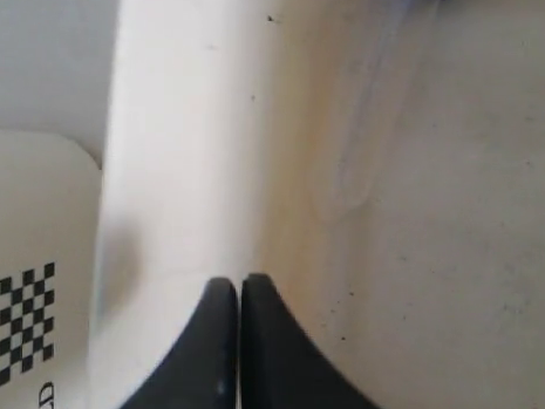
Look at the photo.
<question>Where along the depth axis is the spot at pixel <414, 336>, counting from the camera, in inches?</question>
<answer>about 10.0 in</answer>
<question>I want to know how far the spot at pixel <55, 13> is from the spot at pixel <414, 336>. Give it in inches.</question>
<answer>about 9.8 in</answer>
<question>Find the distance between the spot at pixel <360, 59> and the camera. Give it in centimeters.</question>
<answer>about 24.7 cm</answer>
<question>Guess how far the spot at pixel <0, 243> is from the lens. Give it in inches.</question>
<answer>about 9.2 in</answer>
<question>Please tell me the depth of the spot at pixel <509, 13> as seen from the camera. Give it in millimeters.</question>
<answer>about 224 mm</answer>
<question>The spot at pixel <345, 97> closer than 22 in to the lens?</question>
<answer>yes</answer>
